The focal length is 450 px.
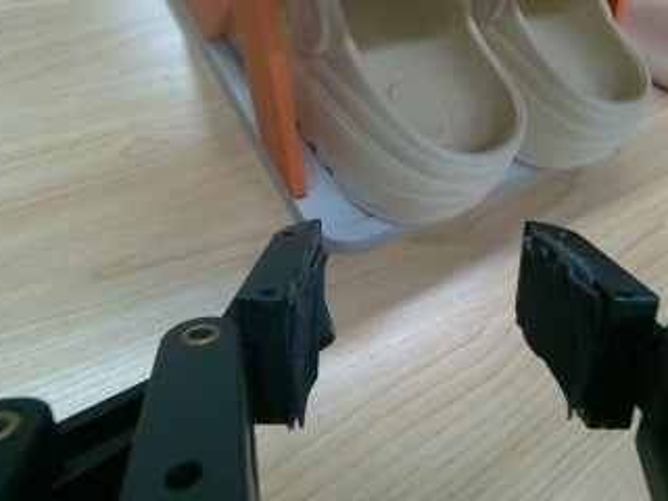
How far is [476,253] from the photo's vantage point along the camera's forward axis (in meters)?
0.234

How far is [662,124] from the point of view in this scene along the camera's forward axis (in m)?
0.319

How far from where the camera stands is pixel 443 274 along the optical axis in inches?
8.84

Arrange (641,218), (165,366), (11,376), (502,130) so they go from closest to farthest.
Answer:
(165,366), (11,376), (502,130), (641,218)

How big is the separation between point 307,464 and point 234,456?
13.7cm

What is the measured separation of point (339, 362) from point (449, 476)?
65 millimetres

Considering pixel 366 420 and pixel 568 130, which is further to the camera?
pixel 568 130

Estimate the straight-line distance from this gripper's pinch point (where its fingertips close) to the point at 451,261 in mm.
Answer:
125

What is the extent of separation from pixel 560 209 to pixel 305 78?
16.5 cm

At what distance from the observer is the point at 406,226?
0.735ft

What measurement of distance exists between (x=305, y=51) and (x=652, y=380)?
0.181m

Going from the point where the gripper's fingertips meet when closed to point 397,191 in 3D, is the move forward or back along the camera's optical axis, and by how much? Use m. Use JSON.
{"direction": "forward", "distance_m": 0.087}

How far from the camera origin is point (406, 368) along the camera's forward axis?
199mm

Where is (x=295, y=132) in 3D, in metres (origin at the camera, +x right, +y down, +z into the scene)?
(-0.016, -0.051, 0.199)

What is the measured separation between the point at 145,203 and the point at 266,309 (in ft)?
0.518

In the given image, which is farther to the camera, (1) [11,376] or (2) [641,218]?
(2) [641,218]

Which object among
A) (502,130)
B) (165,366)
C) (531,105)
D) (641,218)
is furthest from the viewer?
(641,218)

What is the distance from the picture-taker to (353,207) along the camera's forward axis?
0.222 m

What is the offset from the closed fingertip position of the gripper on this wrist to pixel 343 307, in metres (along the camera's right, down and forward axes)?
(-0.016, 0.024, 0.097)

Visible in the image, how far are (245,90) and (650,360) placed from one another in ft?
0.718

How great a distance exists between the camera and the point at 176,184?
22.0 cm

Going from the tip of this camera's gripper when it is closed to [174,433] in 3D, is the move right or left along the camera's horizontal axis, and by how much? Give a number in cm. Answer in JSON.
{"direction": "left", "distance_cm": 4.0}

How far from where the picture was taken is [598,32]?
24.0cm

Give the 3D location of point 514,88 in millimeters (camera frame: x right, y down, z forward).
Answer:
(84, -75, 203)

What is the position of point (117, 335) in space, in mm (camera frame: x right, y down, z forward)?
(-84, 33, 185)

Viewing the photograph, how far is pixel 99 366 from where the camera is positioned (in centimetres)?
17.9
